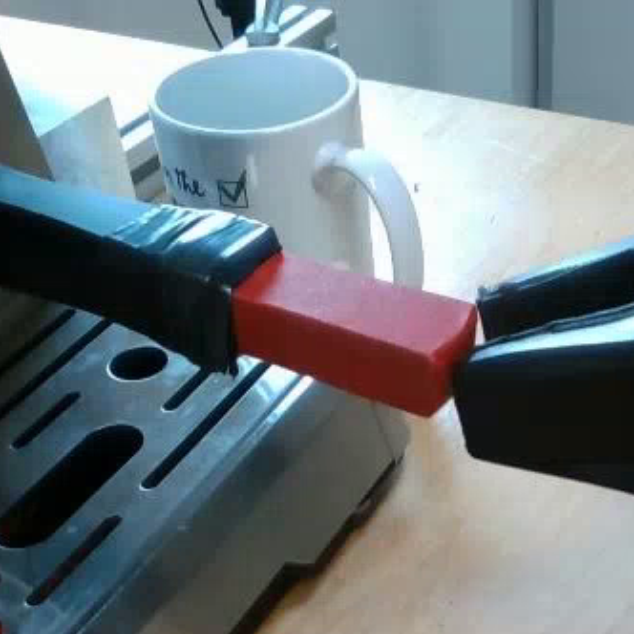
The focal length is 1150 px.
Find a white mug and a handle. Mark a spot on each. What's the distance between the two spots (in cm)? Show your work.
White mug: pixel (270, 146), depth ≈ 42.5 cm
Handle: pixel (363, 165), depth ≈ 42.8 cm
Offset in the image plane ≈ 3.4 cm
Depth offset = 42.8 − 42.5 = 0.3 cm
Total distance = √(offset in the image plane² + depth offset²) = √(3.4² + 0.3²) = 3.4 cm
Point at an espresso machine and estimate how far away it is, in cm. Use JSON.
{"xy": [69, 508], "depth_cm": 34.0}
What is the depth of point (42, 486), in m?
0.339
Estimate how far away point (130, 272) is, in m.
0.237
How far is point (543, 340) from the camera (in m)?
0.208
